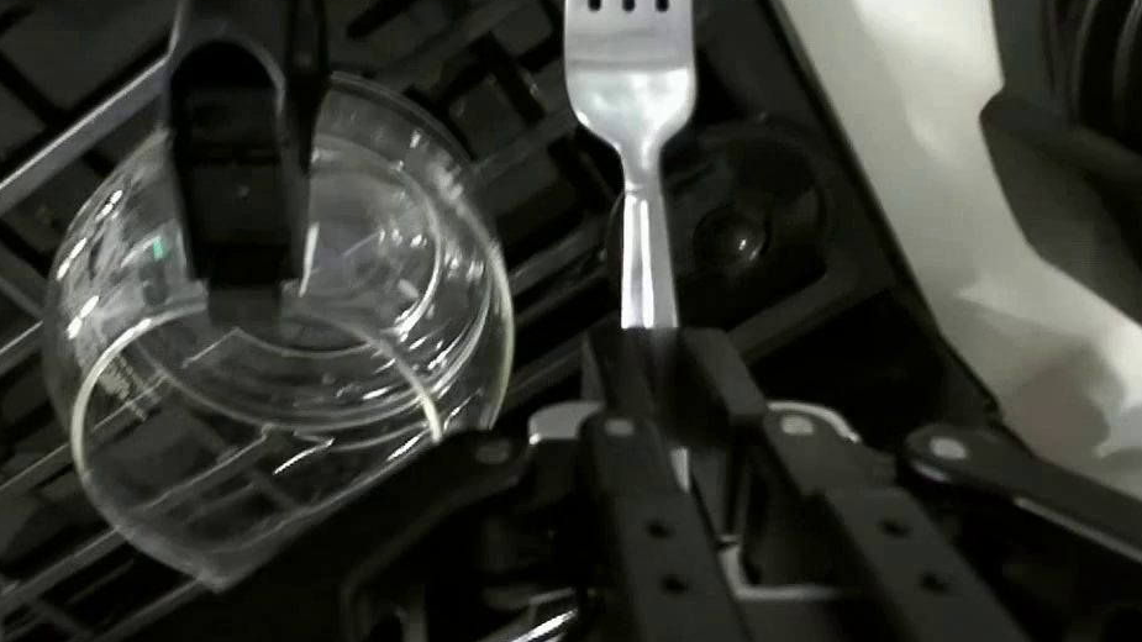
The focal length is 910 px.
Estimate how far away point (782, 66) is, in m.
0.365
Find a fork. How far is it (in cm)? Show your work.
Location: (631, 67)
Endpoints: (565, 80), (695, 81)
Span in the image = √((695 - 565)² + (81 - 80)²) = 130 px
Real span ≈ 2.6 cm
Depth = focal length × real span / span in the image = 910 × 2.6 / 130 = 18.2 cm
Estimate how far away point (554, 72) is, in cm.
38.3
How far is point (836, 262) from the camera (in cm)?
43.2
